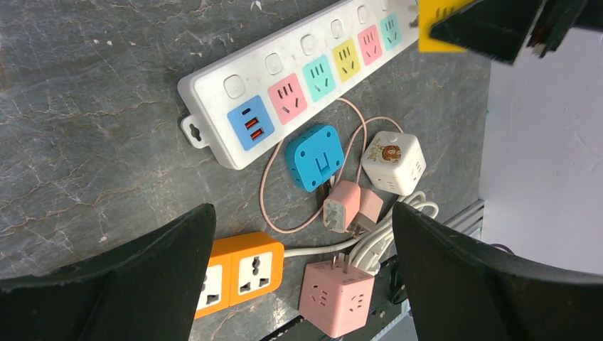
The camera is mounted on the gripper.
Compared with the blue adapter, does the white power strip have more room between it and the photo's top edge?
No.

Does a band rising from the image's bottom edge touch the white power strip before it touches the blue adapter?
No.

